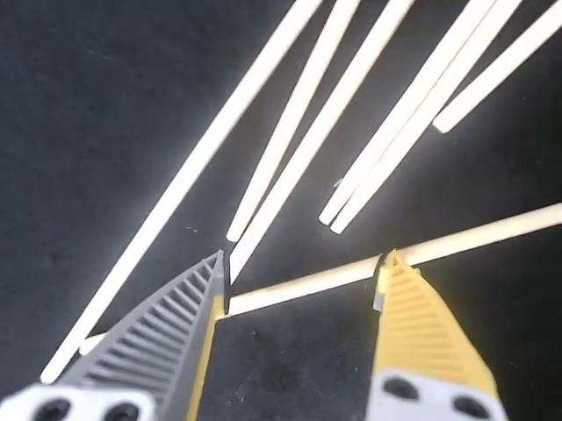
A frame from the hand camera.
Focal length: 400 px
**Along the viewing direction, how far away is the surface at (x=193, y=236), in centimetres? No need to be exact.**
14 centimetres

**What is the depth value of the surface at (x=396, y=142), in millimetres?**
124 millimetres

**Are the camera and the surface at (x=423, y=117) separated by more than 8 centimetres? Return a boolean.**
true

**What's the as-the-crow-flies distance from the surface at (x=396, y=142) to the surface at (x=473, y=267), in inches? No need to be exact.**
2 inches

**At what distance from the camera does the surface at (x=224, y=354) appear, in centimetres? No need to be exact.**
15 centimetres

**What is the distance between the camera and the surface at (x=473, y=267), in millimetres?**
134 millimetres

